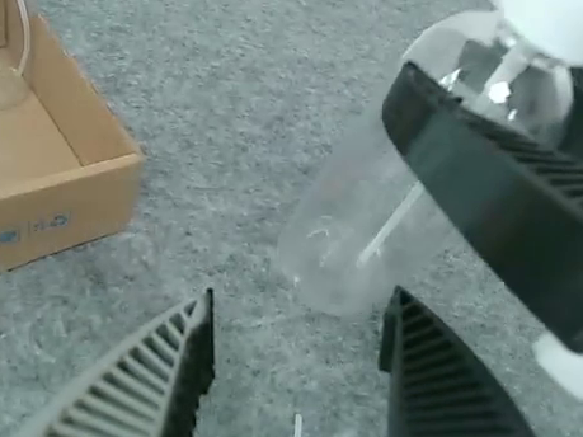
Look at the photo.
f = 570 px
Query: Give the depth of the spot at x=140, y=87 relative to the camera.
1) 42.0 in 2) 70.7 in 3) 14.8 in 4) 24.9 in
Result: 3) 14.8 in
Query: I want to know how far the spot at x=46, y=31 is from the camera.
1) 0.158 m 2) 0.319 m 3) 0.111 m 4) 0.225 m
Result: 2) 0.319 m
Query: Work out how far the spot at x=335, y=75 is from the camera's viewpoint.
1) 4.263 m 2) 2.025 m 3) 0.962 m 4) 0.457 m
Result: 4) 0.457 m
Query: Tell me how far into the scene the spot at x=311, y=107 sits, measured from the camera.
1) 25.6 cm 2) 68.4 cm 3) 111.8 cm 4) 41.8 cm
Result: 4) 41.8 cm
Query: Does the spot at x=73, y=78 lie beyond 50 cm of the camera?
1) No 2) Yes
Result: 1) No
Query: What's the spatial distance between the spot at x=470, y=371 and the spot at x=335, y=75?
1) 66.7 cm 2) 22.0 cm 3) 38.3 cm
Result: 3) 38.3 cm
